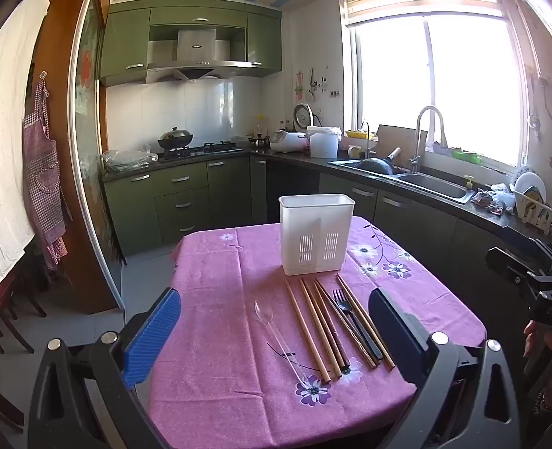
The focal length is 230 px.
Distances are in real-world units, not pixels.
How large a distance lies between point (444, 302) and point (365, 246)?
0.267 m

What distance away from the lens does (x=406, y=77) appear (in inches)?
46.20

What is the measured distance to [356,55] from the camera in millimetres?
1430

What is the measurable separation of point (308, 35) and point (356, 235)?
2.066 meters

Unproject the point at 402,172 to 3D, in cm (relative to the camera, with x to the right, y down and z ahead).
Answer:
(73.8, -30.4, 114.8)

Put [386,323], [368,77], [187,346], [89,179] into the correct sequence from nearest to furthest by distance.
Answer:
[386,323]
[187,346]
[89,179]
[368,77]

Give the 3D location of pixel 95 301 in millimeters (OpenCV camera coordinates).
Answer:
(-1188, 501, 1078)

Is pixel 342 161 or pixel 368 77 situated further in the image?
pixel 368 77

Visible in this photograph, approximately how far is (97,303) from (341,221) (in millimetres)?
1564

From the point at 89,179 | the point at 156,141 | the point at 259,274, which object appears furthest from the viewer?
the point at 156,141

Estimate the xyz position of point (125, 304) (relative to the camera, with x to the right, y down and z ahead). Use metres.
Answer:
(-1.033, 0.547, 1.232)

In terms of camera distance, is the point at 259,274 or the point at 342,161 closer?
the point at 259,274

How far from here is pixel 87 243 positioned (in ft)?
3.096

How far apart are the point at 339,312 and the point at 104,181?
1757 mm

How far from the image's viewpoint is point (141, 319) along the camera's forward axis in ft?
0.259

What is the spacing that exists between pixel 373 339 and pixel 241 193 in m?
1.861

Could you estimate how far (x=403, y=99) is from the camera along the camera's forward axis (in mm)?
1271

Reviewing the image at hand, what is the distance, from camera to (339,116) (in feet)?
5.503

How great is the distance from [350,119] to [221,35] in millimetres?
1588

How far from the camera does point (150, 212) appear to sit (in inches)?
64.24

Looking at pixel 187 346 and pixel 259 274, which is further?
pixel 259 274

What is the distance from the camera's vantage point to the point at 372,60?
53.07 inches

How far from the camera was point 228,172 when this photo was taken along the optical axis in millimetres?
1897
